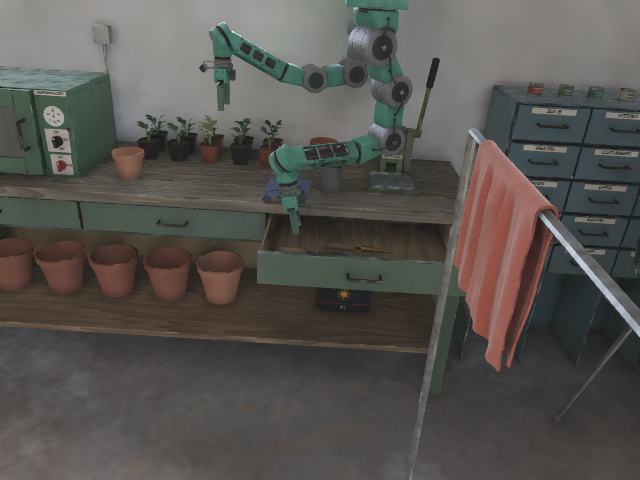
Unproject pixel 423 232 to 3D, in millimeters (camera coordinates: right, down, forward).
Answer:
(402, -29, 2054)

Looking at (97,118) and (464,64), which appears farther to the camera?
(464,64)

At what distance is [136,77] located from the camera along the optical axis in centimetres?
228.5

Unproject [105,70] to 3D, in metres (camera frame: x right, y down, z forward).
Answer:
(-0.912, -0.720, 2.249)

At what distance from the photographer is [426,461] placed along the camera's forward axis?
76.98 inches

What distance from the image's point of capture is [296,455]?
1.95m

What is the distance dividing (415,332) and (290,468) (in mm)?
753

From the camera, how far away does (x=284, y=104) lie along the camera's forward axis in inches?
91.20

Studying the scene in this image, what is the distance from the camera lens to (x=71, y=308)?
2266mm

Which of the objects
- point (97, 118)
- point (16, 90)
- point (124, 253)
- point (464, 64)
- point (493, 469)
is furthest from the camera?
point (124, 253)

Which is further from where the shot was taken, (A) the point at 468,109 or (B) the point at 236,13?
(A) the point at 468,109

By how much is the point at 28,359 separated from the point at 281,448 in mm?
1223

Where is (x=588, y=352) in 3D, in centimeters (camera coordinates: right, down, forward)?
(131.9, 55.3, 260.0)

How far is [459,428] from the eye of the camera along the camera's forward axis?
2.11m

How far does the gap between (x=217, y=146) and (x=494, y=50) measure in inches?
47.65

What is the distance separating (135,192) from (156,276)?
1.703 feet

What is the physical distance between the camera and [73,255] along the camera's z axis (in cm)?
243.8

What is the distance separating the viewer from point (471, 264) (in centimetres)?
104.5

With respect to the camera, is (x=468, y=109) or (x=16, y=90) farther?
(x=468, y=109)

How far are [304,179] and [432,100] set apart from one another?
68.8 cm

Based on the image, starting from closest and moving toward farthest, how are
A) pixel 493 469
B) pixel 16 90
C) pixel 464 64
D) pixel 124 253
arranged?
pixel 16 90, pixel 493 469, pixel 464 64, pixel 124 253

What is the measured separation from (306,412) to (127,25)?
1752 millimetres

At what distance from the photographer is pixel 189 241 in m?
2.63
